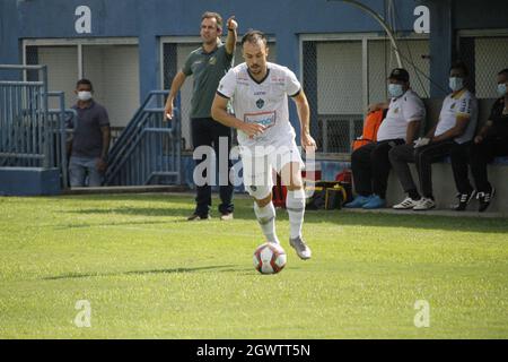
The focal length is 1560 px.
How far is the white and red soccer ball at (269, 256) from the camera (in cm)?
1299.2
